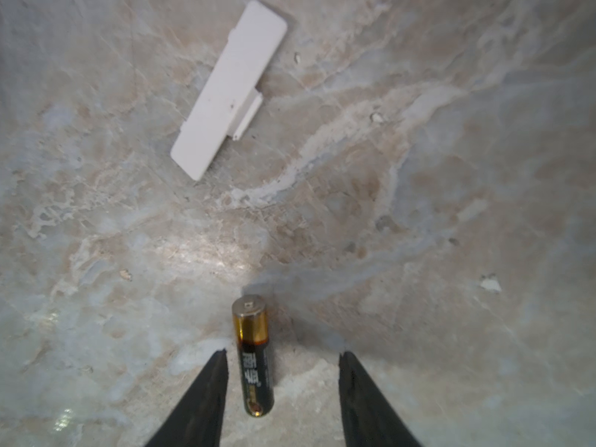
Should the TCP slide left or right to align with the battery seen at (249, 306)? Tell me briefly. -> The lateral correction needed for the battery seen at (249, 306) is to the left.
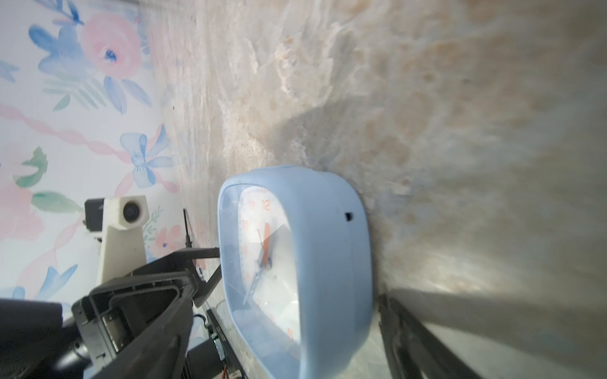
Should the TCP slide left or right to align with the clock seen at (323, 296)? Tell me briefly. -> The lateral correction needed for the clock seen at (323, 296) is to the right.
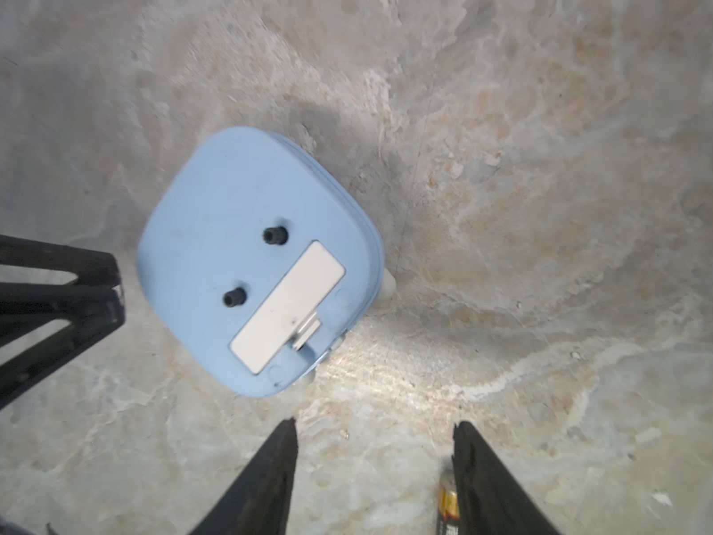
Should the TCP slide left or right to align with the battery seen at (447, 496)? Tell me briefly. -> The lateral correction needed for the battery seen at (447, 496) is to the right.
